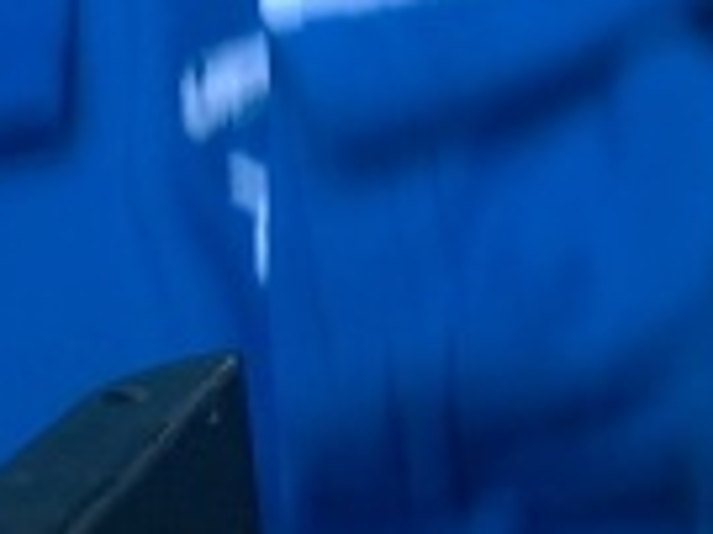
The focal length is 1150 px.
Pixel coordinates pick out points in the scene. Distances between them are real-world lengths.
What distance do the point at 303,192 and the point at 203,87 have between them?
0.029 m

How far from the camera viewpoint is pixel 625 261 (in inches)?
5.93

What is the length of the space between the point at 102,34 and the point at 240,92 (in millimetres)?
27

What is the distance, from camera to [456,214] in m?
0.165

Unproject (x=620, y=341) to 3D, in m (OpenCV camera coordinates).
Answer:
(0.034, 0.009, 0.143)

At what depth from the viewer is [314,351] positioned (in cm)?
15.5

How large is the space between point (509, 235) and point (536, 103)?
0.025m

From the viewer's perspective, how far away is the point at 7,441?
160mm

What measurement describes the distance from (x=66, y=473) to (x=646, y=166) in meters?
0.108

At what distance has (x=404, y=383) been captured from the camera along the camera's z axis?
14.7 cm

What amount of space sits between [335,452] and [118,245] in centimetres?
4.9

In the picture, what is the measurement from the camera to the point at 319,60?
0.181 m

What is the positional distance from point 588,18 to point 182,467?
12.0 cm

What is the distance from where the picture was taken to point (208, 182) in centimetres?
17.9

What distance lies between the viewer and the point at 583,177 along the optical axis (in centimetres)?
16.4

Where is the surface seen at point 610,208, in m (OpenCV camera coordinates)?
(0.036, -0.008, 0.159)

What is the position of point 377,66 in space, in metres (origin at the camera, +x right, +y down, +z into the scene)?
(0.004, -0.030, 0.178)

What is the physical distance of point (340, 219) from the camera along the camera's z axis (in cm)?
16.8
